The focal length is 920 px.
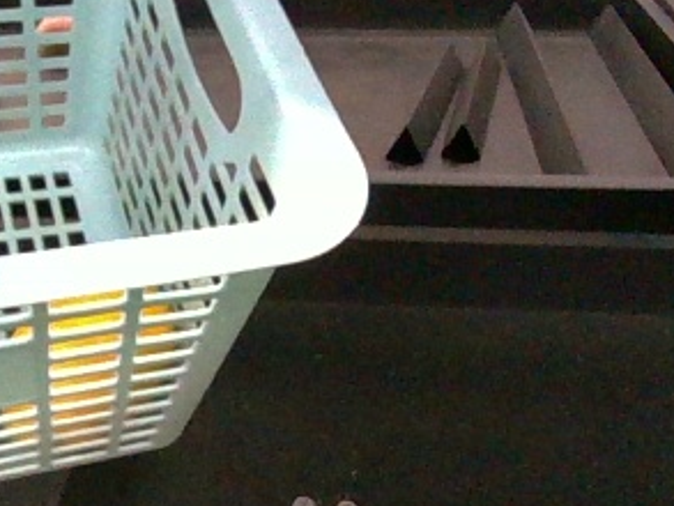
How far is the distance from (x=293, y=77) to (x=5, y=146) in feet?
0.84

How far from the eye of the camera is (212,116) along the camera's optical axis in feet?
1.19

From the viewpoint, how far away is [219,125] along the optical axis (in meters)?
0.36

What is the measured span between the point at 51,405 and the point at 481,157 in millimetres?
866

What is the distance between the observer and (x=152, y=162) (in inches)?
17.05

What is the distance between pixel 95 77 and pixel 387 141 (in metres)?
0.70

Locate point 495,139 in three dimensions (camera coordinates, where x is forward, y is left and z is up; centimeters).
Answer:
(117.5, -19.4, 13.9)

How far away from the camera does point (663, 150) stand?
3.690 feet

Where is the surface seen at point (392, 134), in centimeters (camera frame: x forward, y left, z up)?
(118.5, -6.7, 14.8)

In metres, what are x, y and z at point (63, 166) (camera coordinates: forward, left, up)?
(0.516, 0.156, 0.049)

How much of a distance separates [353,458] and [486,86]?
29.97 inches

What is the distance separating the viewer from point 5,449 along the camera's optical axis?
0.34 m

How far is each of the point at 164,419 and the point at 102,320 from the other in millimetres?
87

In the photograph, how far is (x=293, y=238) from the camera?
0.27 meters

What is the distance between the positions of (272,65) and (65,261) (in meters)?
0.12

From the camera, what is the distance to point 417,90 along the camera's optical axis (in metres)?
1.31

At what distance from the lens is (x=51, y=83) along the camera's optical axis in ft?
1.63

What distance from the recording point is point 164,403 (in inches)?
13.96
